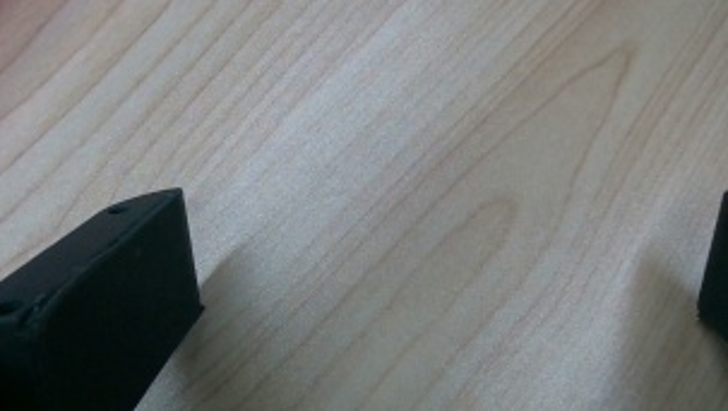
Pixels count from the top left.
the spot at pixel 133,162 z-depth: 4.5 in
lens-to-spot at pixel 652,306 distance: 3.6 in
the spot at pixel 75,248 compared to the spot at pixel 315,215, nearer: the spot at pixel 75,248
